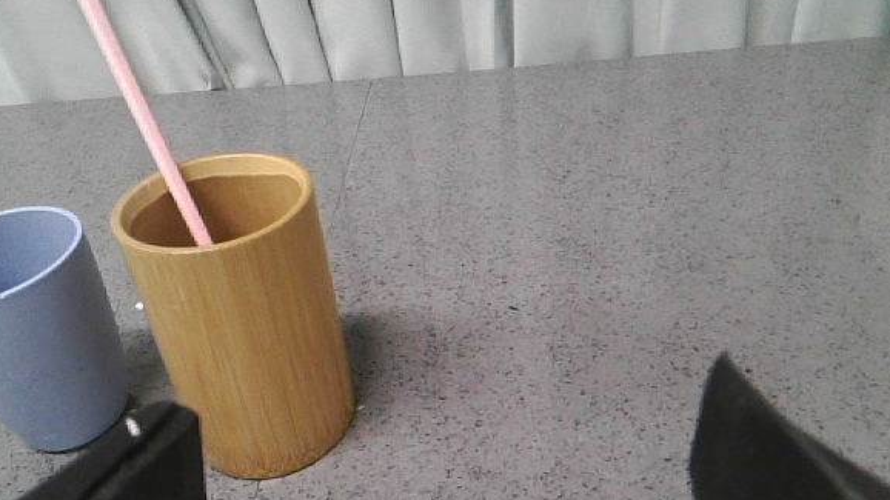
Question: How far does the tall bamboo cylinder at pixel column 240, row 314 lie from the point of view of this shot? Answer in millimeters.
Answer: 301 millimeters

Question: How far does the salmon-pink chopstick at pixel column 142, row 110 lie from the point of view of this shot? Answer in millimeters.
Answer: 328 millimeters

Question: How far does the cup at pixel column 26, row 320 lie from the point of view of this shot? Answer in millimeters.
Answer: 326 millimeters

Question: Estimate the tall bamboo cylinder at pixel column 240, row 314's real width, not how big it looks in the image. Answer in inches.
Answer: 3.0 inches

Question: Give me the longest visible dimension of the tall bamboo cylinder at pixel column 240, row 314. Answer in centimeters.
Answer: 15.0 centimeters

